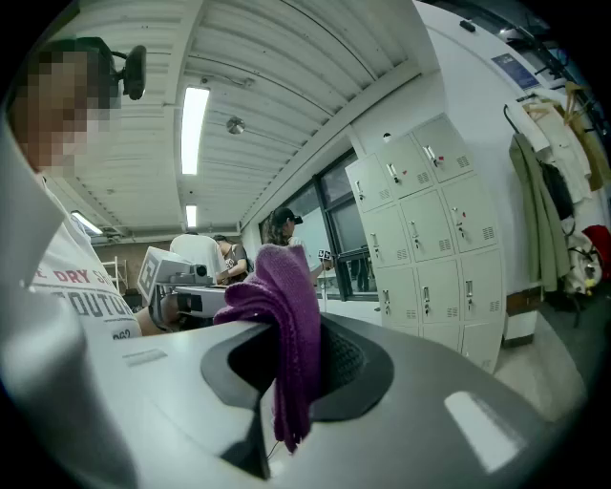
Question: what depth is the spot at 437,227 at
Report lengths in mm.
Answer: 730 mm

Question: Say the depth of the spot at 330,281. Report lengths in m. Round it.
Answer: 2.43 m

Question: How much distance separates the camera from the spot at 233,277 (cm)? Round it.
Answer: 151 cm

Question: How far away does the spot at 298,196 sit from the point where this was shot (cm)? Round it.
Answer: 307 cm

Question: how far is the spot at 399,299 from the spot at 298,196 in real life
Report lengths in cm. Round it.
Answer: 271 cm

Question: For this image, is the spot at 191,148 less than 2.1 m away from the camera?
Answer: yes

